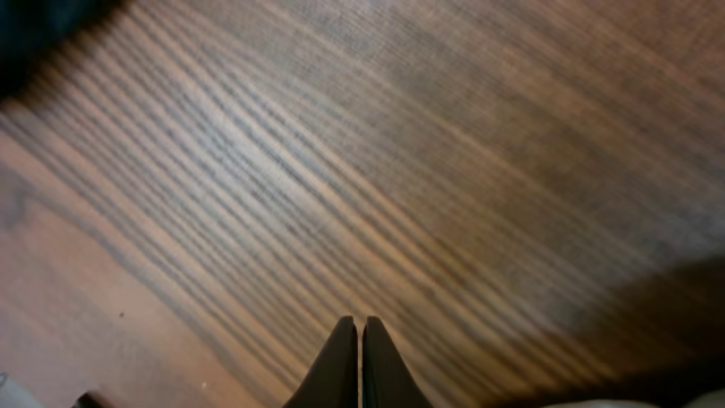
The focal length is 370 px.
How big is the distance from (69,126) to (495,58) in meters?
0.16

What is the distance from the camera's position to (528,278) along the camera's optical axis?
10.6cm

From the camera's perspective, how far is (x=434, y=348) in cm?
12.6

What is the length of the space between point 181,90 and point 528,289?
0.13 metres

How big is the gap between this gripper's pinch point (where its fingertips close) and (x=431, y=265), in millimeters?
33

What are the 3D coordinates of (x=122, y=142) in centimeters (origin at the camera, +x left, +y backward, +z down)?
(9.0, -13.7, -2.4)

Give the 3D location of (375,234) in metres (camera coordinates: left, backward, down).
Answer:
(-0.004, -0.117, 0.009)

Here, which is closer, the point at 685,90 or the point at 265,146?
the point at 685,90

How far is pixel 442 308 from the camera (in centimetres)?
11.9

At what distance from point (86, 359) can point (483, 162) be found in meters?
0.24

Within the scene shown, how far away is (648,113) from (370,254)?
0.268 ft

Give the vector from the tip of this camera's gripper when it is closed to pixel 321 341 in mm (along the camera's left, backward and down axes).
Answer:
(15, -47, 19)

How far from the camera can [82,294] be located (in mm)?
183

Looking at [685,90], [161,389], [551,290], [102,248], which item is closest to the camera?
[685,90]

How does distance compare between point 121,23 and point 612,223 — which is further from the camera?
point 121,23

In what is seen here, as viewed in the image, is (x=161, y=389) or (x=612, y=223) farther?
(x=161, y=389)

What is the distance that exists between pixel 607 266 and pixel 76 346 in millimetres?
258

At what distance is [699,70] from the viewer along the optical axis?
0.255 feet

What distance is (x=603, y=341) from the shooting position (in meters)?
0.11

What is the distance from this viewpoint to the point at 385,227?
11.5 cm

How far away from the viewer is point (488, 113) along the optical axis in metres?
0.09

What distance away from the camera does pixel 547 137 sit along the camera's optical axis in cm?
9.1

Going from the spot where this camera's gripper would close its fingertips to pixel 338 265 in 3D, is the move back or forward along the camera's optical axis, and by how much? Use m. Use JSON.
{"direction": "forward", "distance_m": 0.031}

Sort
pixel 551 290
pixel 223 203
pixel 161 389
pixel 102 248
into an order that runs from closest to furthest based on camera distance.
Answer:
pixel 551 290 < pixel 223 203 < pixel 102 248 < pixel 161 389

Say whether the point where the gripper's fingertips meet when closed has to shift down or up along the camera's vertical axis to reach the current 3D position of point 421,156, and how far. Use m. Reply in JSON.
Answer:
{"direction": "up", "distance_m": 0.047}

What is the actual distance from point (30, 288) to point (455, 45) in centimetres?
24.5

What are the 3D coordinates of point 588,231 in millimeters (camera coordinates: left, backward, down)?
(-59, -96, 7)
